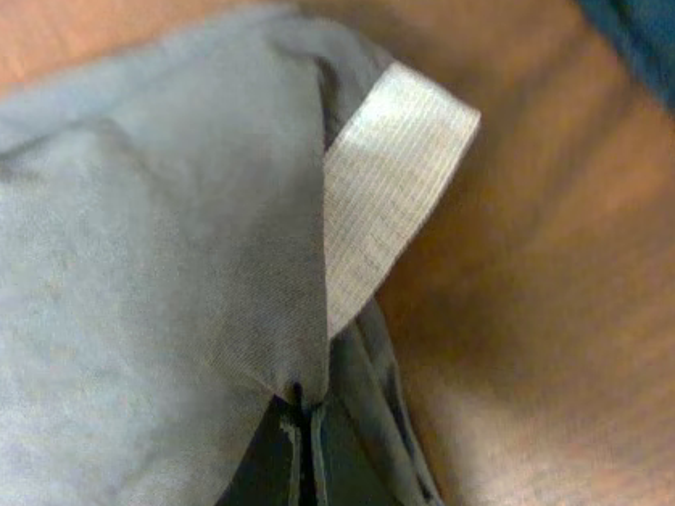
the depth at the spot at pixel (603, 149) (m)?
0.142
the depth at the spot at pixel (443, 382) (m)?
0.146
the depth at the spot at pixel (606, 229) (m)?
0.140
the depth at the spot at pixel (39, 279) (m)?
0.176
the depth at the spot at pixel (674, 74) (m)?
0.133
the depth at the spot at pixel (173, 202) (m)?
0.167
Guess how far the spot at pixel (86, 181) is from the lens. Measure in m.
0.174
